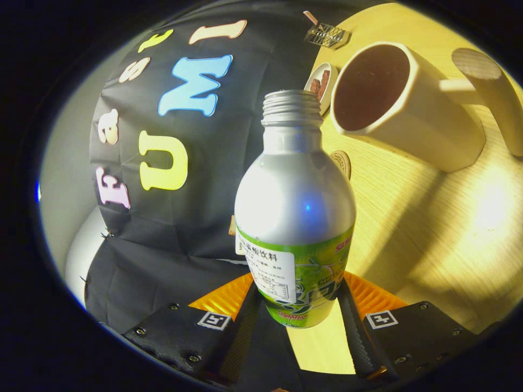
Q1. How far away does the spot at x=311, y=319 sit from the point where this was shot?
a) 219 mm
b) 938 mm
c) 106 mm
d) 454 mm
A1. c) 106 mm

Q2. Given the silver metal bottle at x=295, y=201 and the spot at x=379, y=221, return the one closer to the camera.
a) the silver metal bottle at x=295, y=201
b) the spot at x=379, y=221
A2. a) the silver metal bottle at x=295, y=201

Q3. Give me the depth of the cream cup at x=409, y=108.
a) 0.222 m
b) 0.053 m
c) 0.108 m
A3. b) 0.053 m

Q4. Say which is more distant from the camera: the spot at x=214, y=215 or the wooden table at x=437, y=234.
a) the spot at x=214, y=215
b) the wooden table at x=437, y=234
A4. a) the spot at x=214, y=215

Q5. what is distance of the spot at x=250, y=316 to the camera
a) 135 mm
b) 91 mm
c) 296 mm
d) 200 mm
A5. b) 91 mm

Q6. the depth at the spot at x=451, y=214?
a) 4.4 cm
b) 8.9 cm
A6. b) 8.9 cm

